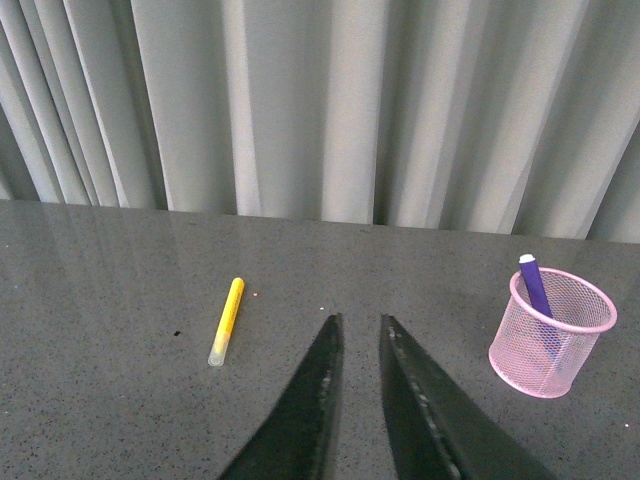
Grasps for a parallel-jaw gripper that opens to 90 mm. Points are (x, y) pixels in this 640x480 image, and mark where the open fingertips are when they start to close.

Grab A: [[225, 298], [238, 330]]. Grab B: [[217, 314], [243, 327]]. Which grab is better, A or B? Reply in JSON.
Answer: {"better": "B", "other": "slips"}

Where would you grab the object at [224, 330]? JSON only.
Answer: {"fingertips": [[214, 319], [245, 321]]}

